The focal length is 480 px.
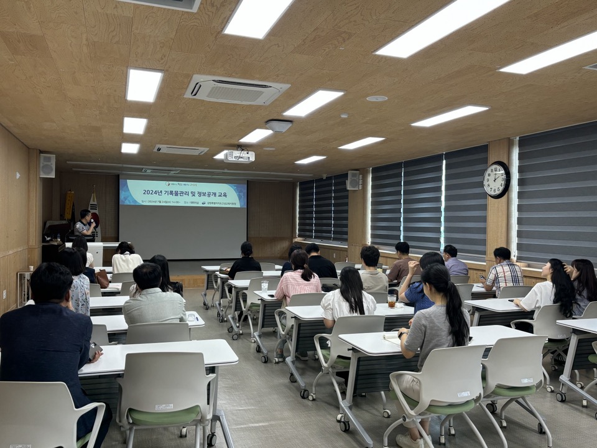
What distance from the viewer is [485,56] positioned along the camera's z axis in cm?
372

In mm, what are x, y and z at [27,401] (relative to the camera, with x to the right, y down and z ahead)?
(-1184, 773, 2078)

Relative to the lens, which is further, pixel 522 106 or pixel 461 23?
pixel 522 106

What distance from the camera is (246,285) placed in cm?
609

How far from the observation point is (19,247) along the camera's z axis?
8133mm

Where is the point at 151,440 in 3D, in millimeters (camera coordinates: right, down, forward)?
(-1035, 1525, 3346)

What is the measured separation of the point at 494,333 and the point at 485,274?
14.8ft

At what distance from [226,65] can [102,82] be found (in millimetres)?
1346

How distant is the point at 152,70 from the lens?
4090mm

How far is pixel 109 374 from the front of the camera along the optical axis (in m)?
2.92

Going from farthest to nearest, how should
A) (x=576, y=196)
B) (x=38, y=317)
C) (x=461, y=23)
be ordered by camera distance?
(x=576, y=196), (x=461, y=23), (x=38, y=317)

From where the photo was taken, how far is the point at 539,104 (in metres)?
5.20

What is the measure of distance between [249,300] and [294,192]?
10797 mm

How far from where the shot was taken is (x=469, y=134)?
703cm

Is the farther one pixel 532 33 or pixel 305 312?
pixel 305 312

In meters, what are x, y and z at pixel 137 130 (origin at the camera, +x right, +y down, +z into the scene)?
(-2.38, -1.37, 7.01)

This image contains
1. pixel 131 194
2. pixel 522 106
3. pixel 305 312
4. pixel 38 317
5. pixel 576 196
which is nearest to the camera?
pixel 38 317

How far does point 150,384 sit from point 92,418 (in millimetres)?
310

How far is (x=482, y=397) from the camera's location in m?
3.09

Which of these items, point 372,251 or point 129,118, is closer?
point 372,251

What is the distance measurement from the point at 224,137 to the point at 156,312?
14.7ft

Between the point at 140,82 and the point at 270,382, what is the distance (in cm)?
312

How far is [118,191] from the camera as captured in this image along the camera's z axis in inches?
558
